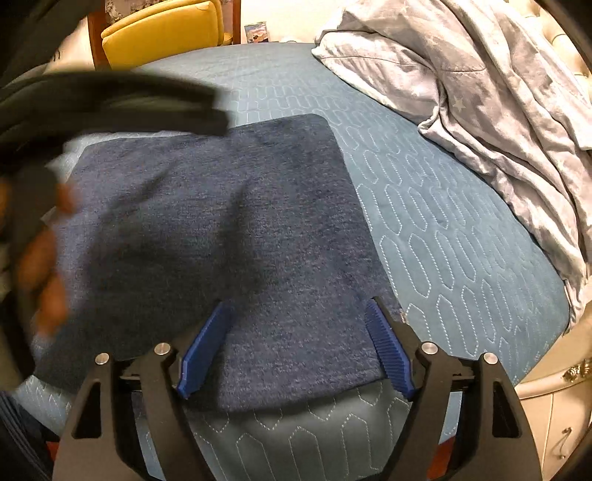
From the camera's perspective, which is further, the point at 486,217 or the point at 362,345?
the point at 486,217

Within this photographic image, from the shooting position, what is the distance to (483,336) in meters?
0.15

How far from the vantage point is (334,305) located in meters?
0.12

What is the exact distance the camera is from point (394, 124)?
13.47 inches

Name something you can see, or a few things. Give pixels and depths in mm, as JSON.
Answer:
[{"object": "blue quilted bed", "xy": [444, 237], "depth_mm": 205}, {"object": "folded pants", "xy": [229, 237], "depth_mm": 142}]

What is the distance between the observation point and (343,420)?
0.12 metres

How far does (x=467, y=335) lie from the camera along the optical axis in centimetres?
14.8

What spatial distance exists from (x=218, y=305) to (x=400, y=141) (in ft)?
1.12

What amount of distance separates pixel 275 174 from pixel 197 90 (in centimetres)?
10.5

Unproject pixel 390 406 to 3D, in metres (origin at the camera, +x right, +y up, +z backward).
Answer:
(0.063, -0.110, -0.121)

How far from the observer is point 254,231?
144 mm

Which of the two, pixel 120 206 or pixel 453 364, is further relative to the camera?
pixel 120 206

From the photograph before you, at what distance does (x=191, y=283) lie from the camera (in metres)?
0.12

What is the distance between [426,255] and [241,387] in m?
0.18

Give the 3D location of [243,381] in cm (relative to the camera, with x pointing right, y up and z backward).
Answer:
(-2.7, -6.5, -9.5)

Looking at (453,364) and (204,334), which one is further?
(204,334)

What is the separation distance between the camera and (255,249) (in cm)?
13.8

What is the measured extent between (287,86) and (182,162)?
36.0cm
